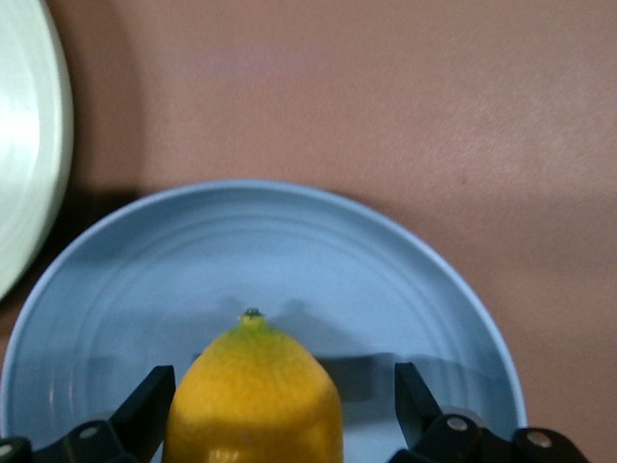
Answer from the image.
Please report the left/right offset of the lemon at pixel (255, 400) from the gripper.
Left: 0.6 centimetres.
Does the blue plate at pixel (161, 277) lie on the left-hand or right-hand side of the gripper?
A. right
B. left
B
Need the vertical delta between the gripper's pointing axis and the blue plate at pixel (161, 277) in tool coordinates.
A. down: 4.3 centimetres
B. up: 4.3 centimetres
B
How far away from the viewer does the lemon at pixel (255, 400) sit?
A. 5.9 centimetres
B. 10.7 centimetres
B
